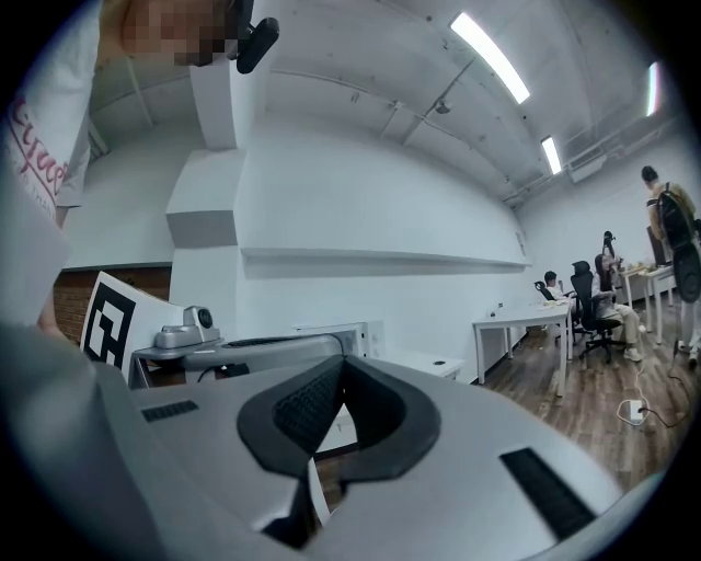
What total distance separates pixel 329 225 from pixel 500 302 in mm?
2655

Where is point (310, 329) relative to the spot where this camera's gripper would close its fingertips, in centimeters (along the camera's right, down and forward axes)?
(-17.2, 18.3, 61.9)

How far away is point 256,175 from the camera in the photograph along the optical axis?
987 mm

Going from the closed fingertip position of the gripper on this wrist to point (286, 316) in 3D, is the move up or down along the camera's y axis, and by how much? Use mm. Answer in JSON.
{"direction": "down", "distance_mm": 195}

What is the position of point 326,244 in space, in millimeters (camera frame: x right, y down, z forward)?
(-147, -211, 1052)

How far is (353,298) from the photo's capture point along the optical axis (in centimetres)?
119.7

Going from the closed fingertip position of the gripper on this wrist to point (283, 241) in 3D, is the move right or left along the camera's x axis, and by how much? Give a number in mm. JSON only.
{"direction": "left", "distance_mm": 398}

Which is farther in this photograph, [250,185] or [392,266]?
[392,266]

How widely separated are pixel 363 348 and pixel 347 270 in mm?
614

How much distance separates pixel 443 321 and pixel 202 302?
1.867 m

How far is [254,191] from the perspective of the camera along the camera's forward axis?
0.959 metres

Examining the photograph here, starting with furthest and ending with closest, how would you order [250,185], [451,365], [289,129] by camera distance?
1. [289,129]
2. [250,185]
3. [451,365]

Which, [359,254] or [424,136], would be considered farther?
[424,136]

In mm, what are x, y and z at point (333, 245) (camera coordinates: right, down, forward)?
(-106, -206, 1065)

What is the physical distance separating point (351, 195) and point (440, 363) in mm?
1269

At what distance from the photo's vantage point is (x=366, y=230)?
1.187m

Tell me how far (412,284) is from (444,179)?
1646 mm

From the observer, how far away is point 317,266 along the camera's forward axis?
1160mm

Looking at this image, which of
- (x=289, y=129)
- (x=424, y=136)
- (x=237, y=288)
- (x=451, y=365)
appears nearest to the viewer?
(x=451, y=365)

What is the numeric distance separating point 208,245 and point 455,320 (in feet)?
6.987

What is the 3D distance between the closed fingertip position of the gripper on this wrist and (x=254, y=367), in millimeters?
56

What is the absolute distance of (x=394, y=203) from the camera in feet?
4.516

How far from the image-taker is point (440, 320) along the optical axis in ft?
4.749

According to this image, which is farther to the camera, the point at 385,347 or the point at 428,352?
the point at 428,352

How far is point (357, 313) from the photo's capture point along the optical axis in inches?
46.49

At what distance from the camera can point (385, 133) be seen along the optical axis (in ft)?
5.125

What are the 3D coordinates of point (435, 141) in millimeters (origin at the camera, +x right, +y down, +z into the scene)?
(1193, -1891, 1771)
